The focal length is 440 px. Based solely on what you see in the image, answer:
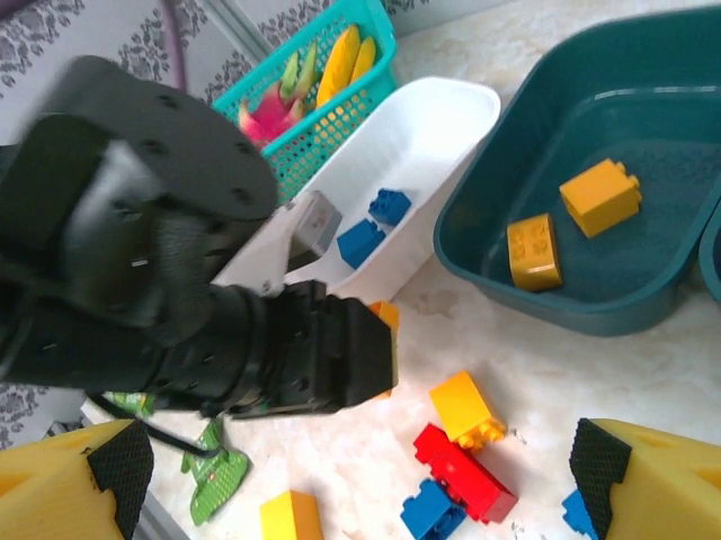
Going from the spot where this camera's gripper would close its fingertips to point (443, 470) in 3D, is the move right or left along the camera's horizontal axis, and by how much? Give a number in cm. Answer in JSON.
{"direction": "right", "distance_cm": 5.1}

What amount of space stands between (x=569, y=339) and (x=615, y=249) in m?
0.075

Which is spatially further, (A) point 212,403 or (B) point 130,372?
(A) point 212,403

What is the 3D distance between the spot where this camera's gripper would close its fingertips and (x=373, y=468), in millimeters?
269

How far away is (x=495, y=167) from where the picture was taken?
0.361 metres

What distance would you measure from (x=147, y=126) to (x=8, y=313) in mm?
77

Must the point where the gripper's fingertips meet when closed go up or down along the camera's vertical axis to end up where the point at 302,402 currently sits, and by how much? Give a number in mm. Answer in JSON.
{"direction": "down", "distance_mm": 22}

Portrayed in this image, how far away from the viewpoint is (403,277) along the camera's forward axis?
0.400 metres

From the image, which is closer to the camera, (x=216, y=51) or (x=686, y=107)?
(x=686, y=107)

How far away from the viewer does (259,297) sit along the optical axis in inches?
8.63

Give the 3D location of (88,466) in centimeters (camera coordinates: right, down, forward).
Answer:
(-4.6, 3.2, 7.3)

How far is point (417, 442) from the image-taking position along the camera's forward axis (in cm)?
29.6

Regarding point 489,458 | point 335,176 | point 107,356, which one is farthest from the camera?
point 335,176

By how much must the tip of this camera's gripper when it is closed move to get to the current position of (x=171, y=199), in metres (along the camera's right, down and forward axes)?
(-0.050, -0.055, 0.021)

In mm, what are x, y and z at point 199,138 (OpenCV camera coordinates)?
(-49, -41, 134)

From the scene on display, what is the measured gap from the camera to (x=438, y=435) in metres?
0.288

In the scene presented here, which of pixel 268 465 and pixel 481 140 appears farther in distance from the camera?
pixel 268 465

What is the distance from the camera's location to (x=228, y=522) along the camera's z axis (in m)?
0.389

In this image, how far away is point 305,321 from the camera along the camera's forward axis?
21.1cm

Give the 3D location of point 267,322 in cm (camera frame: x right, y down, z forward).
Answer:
(-4.4, 2.3, 21.2)

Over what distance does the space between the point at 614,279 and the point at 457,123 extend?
236 mm

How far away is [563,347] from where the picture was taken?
30.4 cm

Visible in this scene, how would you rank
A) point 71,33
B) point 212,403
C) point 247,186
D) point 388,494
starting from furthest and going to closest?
point 71,33 > point 388,494 > point 212,403 > point 247,186

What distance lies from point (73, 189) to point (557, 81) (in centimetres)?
38.2

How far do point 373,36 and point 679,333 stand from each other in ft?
1.784

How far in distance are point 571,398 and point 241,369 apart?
21.0cm

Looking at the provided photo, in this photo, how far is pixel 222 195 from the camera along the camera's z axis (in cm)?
12.6
